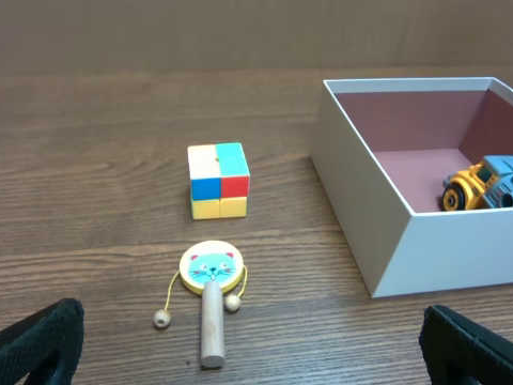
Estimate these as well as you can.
If this photo were mirrored left-to-right, would the yellow cat-face rattle then appear to the left of the toy truck?
=> no
If a vertical line through the gripper splits the frame and I delete the piece lacking the toy truck, is it the right or left piece that gets deleted?
=> left
